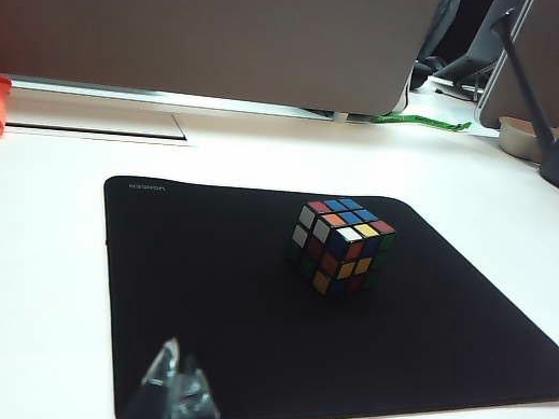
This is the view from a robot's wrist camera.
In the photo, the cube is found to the right of the gripper.
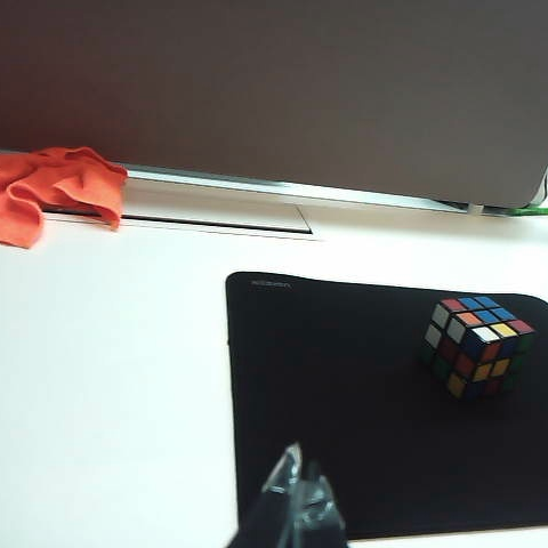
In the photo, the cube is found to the right of the gripper.
